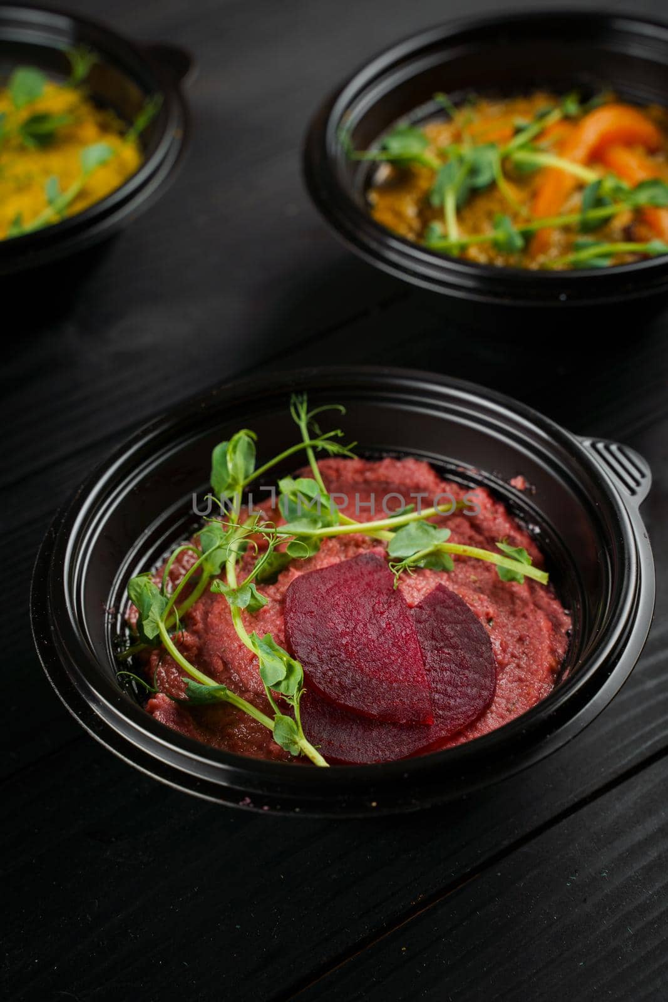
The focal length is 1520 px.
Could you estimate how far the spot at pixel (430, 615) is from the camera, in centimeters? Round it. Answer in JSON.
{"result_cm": 38}

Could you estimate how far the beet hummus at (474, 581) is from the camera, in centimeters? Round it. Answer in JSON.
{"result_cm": 40}

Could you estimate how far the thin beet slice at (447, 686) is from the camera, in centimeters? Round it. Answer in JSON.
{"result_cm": 37}

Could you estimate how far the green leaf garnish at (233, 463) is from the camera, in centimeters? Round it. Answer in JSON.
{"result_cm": 40}

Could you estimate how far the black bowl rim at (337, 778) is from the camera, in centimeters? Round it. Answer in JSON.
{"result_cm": 33}

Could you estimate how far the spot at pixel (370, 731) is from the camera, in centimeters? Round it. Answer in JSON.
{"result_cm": 37}

